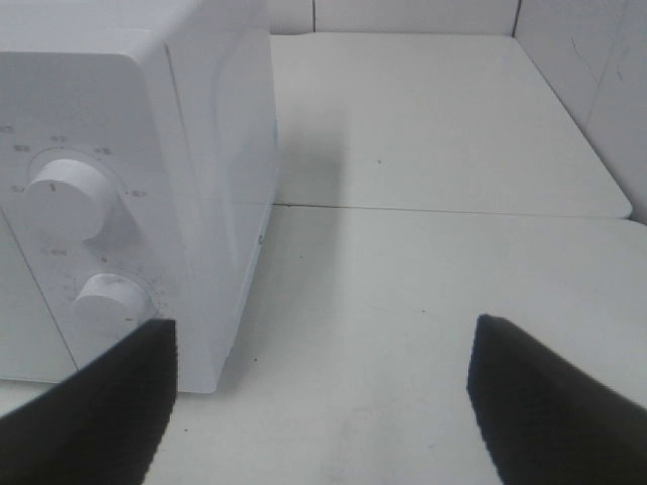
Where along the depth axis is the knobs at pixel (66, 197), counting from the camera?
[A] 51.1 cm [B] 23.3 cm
[B]
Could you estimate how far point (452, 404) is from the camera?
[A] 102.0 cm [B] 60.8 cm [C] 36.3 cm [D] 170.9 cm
[C]
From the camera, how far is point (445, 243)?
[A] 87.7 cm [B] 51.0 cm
[B]
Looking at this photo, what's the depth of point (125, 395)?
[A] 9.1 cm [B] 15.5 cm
[A]
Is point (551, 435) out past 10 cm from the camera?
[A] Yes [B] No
[B]
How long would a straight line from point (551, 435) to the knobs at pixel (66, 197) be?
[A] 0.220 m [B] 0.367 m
[A]
